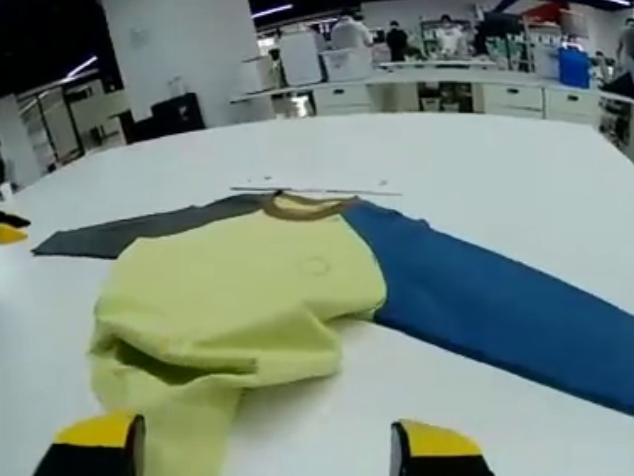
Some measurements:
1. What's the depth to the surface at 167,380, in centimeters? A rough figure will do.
It's roughly 21 centimeters from the lens.
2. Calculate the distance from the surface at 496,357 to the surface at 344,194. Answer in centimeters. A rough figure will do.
Roughly 32 centimeters.
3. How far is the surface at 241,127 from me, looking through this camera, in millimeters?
I'd estimate 1148 millimeters.
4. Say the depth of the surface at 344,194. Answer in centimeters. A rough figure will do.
Close to 48 centimeters.
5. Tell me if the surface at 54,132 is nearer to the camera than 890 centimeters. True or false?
True.
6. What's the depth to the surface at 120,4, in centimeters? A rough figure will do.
Approximately 235 centimeters.
